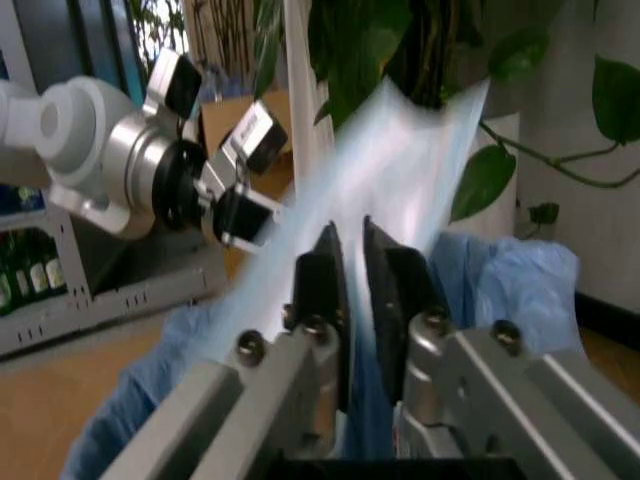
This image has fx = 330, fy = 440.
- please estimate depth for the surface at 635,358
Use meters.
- 0.684 m.
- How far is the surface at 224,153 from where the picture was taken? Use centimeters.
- 30.0 cm.
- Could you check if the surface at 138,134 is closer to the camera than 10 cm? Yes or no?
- No.
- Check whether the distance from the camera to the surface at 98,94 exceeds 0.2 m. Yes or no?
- Yes.
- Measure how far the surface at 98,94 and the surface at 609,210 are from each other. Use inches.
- 37.9 in.
